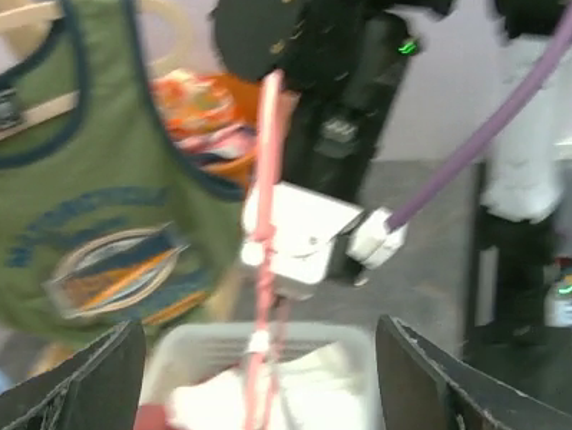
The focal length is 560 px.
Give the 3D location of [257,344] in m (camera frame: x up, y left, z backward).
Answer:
(-0.052, 0.012, -0.223)

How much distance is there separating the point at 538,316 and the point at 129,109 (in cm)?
53.8

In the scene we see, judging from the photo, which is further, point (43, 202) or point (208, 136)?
point (208, 136)

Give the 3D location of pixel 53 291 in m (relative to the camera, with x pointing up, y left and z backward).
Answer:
(-0.102, 0.310, -0.730)

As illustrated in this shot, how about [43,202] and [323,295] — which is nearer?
[43,202]

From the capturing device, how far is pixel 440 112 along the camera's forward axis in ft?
3.114

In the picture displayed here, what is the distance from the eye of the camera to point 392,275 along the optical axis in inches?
31.45

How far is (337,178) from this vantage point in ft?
1.072

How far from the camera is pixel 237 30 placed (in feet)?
0.898

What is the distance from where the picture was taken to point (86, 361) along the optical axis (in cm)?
10.6

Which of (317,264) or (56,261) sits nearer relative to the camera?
(317,264)

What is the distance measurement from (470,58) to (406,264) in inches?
13.14

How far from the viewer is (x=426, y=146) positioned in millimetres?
973

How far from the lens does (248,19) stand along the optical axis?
0.269 metres

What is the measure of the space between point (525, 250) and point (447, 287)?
0.142 meters

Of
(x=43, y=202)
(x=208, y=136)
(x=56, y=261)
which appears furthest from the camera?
(x=208, y=136)

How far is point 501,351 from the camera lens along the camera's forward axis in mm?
671

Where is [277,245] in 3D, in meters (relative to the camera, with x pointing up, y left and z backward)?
(-0.015, 0.004, -0.261)

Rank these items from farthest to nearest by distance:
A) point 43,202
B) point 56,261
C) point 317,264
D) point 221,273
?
point 221,273, point 56,261, point 43,202, point 317,264

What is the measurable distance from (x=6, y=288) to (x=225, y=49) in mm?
547

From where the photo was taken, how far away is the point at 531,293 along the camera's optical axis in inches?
27.75

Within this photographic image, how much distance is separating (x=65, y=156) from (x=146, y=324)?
0.781 feet

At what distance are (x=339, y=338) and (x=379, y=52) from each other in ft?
1.281
